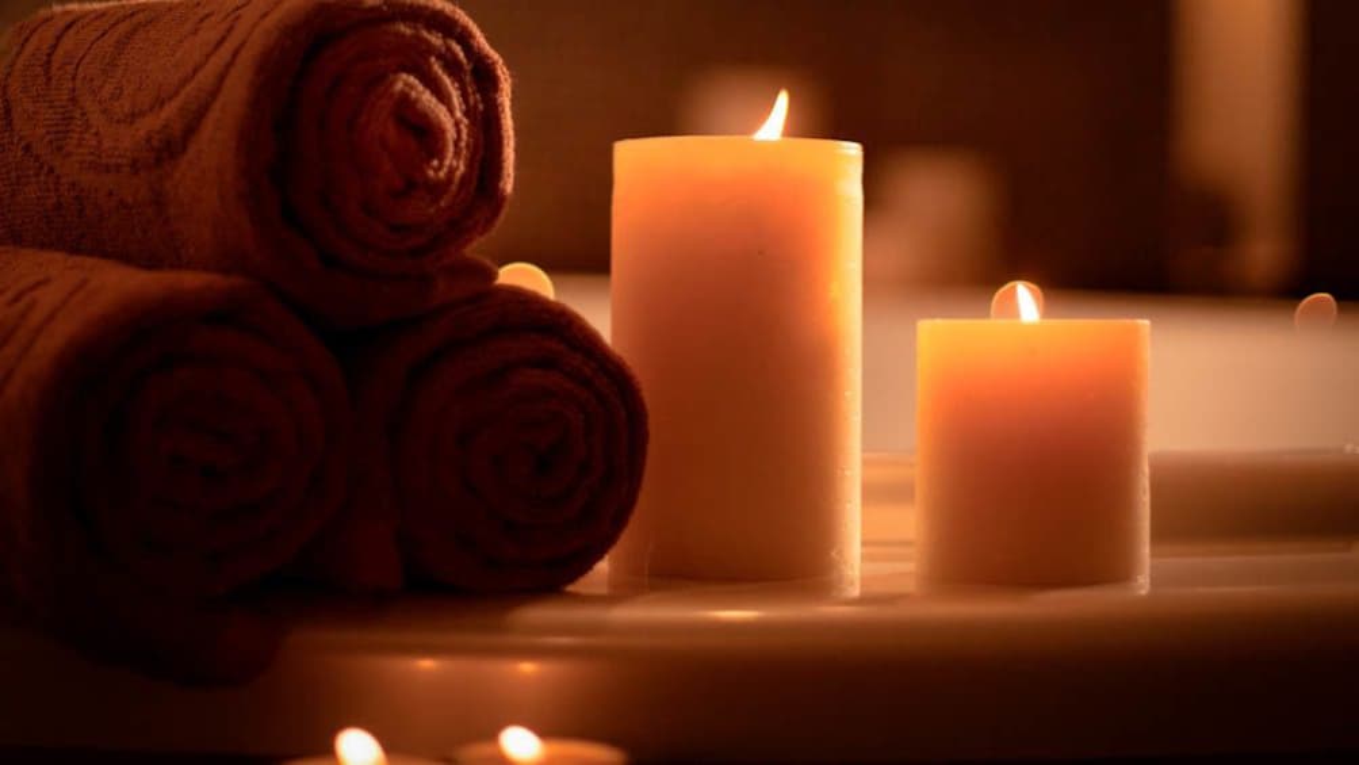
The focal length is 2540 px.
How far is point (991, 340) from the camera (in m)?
0.74
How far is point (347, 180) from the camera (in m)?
0.67
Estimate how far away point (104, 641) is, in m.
0.64
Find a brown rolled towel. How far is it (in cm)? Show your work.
Position in the image: (487, 450)
Opposite edges: (330, 578), (608, 347)
Span in the image = sqrt((608 - 330)**2 + (578 - 347)**2) = 361 px
Actual span ~ 10.0 cm
Distance = focal length * actual span / span in the image = 2540 * 10.0 / 361 = 70.4 cm
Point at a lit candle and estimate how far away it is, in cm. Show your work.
Position in the image: (741, 351)
Opposite edges: (732, 138), (753, 580)
Span in the image = sqrt((753 - 732)**2 + (580 - 138)**2) = 442 px
Actual span ~ 13.0 cm
Distance = focal length * actual span / span in the image = 2540 * 13.0 / 442 = 74.7 cm
